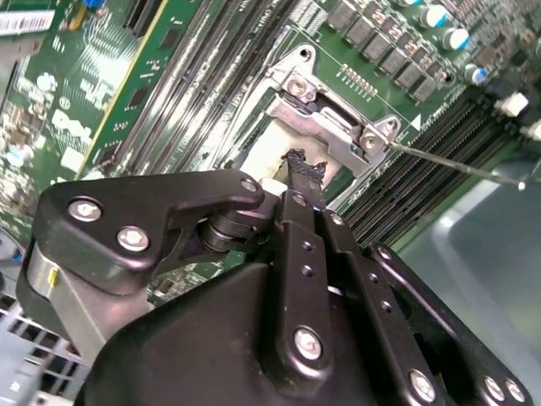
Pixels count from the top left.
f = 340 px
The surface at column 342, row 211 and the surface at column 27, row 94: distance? 17.4 centimeters
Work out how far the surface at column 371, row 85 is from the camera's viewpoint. 16.2 centimeters
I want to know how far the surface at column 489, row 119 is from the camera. 16.7 centimeters
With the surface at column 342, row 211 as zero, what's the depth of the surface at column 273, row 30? -4.7 centimeters
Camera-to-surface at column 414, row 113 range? 16.9 centimeters
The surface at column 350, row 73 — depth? 15.9 centimeters
